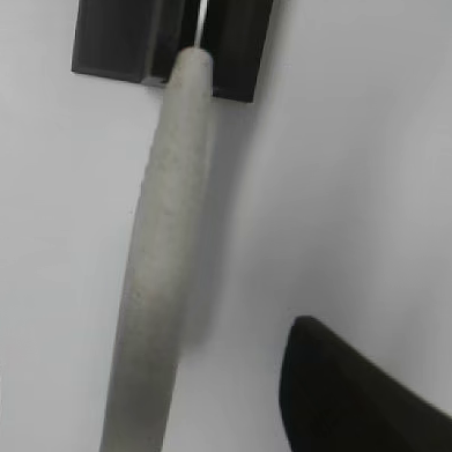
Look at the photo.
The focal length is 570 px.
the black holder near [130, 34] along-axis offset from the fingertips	5.8 in.
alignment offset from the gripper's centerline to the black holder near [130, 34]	0.1 in to the left, 2.2 in up.
